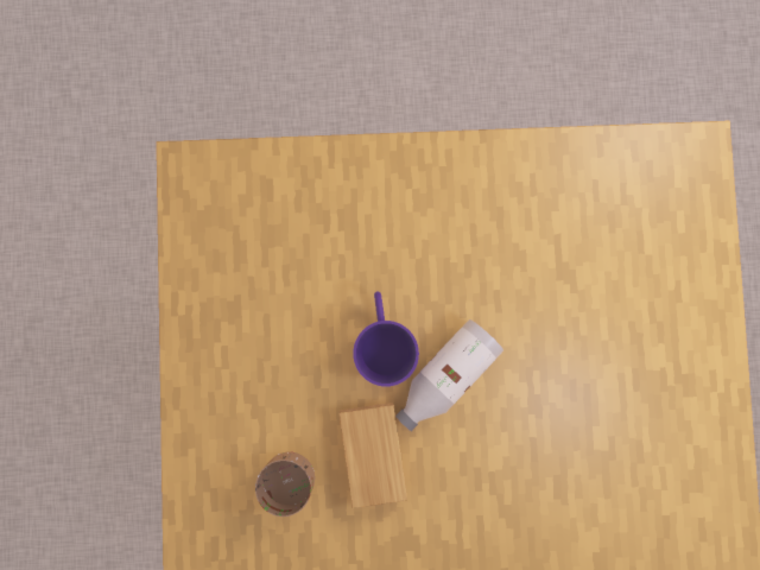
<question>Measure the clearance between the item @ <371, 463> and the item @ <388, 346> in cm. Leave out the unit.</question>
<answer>3.0</answer>
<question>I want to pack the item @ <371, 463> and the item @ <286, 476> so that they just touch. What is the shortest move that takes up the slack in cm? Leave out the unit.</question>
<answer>4.8</answer>
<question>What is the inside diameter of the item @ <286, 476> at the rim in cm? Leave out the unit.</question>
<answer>7.1</answer>
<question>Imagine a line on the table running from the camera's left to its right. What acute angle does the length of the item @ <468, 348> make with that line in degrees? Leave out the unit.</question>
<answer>47</answer>
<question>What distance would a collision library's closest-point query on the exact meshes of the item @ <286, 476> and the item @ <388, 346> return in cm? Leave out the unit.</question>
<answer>14.2</answer>
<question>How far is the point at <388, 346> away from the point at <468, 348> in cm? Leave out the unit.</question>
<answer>12.0</answer>
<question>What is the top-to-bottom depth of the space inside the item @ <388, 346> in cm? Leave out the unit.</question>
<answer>6.7</answer>
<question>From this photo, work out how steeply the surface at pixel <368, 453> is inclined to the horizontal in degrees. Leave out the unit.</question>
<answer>0</answer>
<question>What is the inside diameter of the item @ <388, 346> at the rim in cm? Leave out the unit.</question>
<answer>7.9</answer>
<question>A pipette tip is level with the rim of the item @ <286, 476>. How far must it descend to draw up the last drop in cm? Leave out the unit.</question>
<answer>5.1</answer>
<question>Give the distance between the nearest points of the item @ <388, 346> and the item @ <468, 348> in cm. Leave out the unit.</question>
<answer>1.1</answer>
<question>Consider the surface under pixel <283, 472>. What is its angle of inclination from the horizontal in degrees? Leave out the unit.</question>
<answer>0</answer>
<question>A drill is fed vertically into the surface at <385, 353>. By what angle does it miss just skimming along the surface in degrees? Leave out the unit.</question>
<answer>90</answer>
